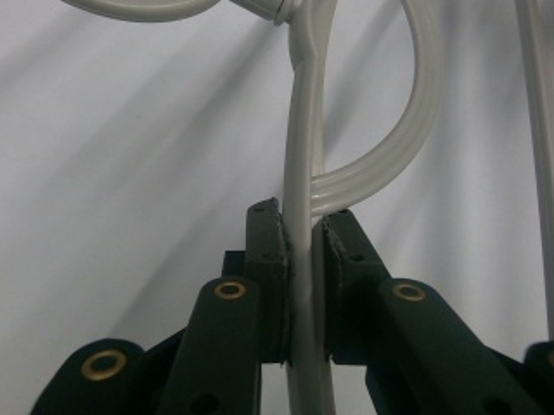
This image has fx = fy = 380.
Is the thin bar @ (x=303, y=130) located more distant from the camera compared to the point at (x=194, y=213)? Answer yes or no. No
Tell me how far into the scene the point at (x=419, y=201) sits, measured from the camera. 6.7 in
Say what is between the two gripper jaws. a pale, glossy bar
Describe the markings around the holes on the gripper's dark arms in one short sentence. The holes are ringed with brass-coloured metal.
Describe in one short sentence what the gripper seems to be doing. It seems to be gripping part of a pale, curved frame.
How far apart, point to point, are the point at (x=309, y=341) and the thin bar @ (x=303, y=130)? 2.2 in
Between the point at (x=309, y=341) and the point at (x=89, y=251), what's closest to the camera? The point at (x=309, y=341)
